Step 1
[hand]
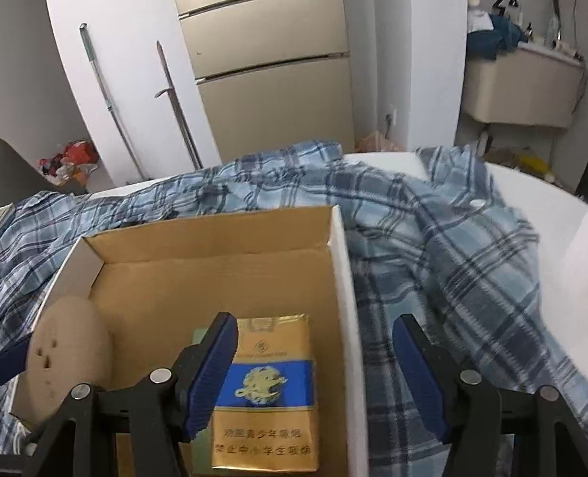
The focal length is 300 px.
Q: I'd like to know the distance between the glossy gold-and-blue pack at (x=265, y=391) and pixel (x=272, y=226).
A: Roughly 4.7 inches
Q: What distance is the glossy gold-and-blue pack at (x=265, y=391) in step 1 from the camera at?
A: Roughly 5.2 inches
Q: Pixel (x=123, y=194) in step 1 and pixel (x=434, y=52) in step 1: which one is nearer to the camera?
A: Pixel (x=123, y=194) in step 1
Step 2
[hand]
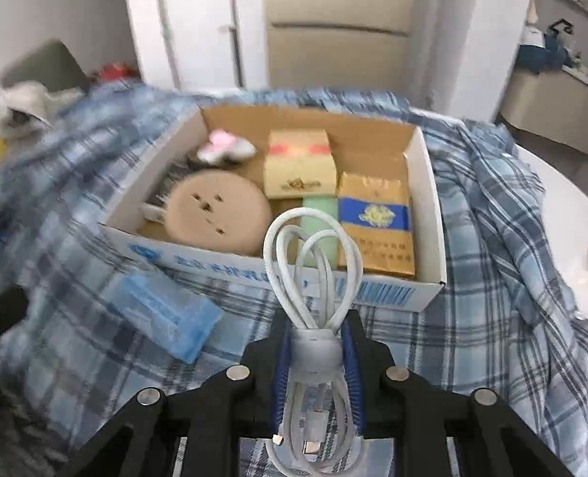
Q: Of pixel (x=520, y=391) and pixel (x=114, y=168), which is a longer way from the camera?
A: Pixel (x=114, y=168)
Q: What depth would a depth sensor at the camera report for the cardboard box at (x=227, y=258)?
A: Roughly 6.8 inches
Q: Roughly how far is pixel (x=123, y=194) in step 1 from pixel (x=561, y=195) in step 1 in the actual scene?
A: Roughly 21.9 inches
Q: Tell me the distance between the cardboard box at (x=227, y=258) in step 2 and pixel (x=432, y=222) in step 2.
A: Roughly 5.5 inches
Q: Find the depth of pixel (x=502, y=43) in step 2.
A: Roughly 29.8 inches
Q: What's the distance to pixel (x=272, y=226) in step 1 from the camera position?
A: Roughly 8.5 inches
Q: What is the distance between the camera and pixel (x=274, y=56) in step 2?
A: Roughly 37.6 inches
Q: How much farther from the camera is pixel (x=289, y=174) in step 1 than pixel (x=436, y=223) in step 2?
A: 4.6 inches
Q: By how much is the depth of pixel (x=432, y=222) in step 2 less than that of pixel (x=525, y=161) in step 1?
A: 49.6 inches
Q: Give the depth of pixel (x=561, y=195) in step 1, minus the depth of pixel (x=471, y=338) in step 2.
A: 2.5 inches
